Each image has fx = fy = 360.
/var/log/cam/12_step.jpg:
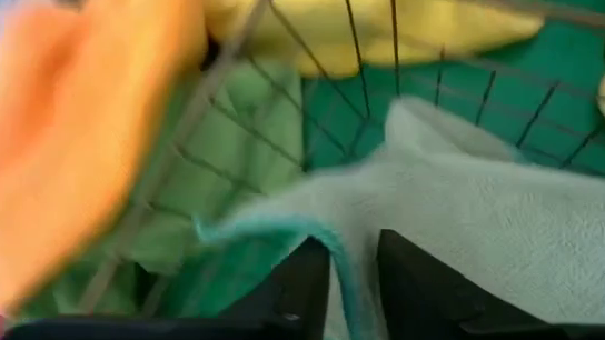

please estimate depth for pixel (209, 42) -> I'd say 27 cm.
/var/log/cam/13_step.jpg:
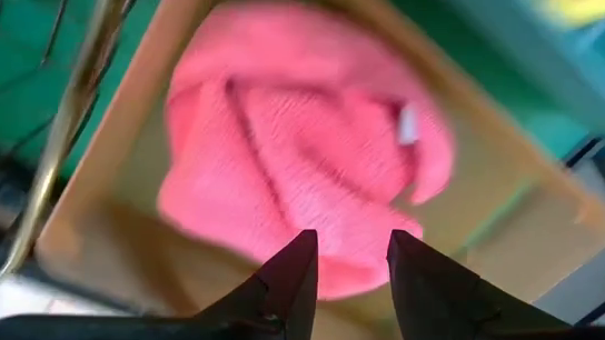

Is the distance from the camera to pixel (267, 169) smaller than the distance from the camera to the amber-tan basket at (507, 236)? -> Yes
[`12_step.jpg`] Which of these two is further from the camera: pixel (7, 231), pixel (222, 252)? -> That's pixel (222, 252).
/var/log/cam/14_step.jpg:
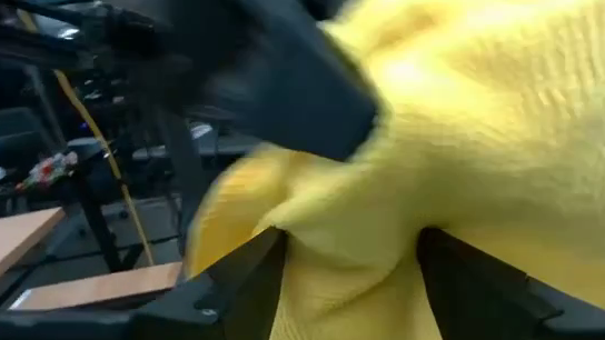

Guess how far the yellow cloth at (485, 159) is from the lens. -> It's roughly 8 cm from the lens.
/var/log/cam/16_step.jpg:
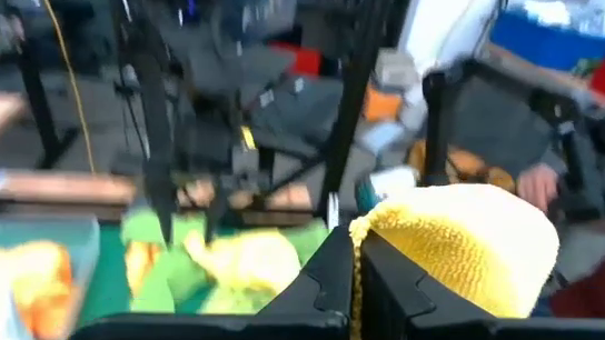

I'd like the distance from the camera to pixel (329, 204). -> The camera is 80 cm from pixel (329, 204).
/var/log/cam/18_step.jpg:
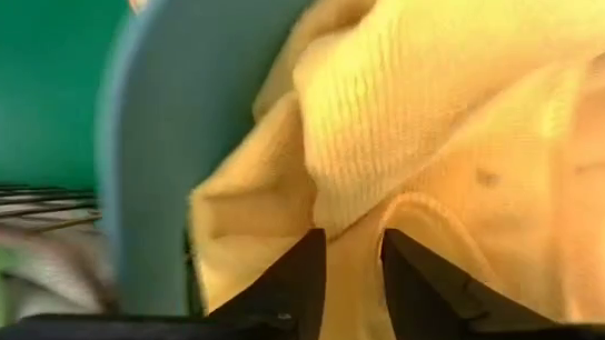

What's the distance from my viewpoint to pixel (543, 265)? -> Close to 12 cm.
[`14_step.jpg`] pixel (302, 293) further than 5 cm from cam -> Yes
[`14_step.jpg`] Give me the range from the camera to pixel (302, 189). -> The depth is 10 cm.
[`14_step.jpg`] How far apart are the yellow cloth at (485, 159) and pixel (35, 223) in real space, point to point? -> They're about 109 cm apart.
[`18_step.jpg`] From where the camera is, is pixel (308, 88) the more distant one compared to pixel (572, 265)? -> No
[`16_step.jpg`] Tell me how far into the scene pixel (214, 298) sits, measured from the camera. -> Somewhere near 65 cm.
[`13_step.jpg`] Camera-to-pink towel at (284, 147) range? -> Close to 17 cm.
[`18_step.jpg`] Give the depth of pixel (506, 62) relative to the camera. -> Pixel (506, 62) sits about 10 cm away.
